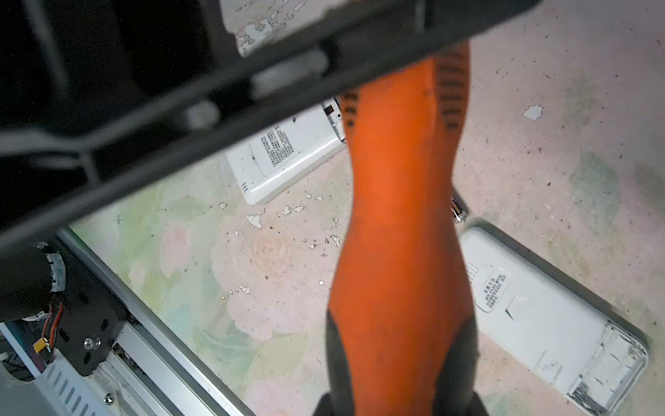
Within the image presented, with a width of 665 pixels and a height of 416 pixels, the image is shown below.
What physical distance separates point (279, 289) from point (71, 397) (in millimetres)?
246

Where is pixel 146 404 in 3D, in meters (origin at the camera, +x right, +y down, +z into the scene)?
(-0.162, 0.164, 0.391)

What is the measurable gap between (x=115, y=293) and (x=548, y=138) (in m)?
0.405

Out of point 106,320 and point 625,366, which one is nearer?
point 625,366

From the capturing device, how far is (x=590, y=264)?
23.7 cm

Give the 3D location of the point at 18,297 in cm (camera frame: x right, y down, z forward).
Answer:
(-27.1, 7.2, 39.8)

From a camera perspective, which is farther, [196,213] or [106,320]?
[106,320]

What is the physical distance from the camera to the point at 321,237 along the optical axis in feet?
1.056

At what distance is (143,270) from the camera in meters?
0.399

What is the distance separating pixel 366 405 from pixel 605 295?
0.791 feet

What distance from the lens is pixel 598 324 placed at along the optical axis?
221 millimetres

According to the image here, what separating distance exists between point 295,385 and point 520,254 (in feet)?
0.661

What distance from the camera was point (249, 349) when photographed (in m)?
0.347

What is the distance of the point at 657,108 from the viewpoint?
22.2 centimetres

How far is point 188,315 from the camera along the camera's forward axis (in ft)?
1.232

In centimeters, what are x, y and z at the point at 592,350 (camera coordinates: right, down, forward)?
(16.1, 8.2, 22.2)

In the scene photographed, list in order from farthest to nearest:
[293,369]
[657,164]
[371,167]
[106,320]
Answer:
[106,320], [293,369], [657,164], [371,167]

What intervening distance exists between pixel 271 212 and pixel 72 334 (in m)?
0.230

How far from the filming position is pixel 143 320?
0.397 meters

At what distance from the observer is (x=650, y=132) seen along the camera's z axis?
0.732 feet

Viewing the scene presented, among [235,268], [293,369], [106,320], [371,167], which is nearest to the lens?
[371,167]

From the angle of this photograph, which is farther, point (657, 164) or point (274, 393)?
point (274, 393)

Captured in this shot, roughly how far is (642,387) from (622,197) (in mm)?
113
